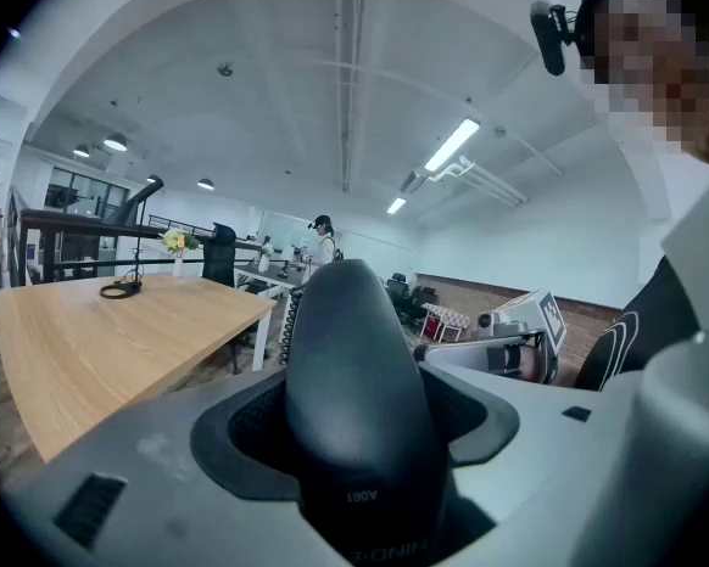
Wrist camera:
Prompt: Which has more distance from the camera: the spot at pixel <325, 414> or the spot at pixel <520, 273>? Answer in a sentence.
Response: Of the spot at pixel <520, 273> and the spot at pixel <325, 414>, the one sitting further away is the spot at pixel <520, 273>.

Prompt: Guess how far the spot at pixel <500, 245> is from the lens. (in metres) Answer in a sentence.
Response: The z-distance from the camera to the spot at pixel <500, 245> is 2.53 m.

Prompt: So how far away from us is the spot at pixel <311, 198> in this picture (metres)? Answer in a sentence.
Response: From the lens, the spot at pixel <311, 198> is about 5.31 m away.

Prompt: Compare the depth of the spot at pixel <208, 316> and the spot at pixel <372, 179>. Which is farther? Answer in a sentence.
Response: Of the pair the spot at pixel <208, 316> and the spot at pixel <372, 179>, the one farther out is the spot at pixel <372, 179>.

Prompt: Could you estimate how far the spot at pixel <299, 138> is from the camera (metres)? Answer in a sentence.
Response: The distance between the lens and the spot at pixel <299, 138> is 3.17 m.

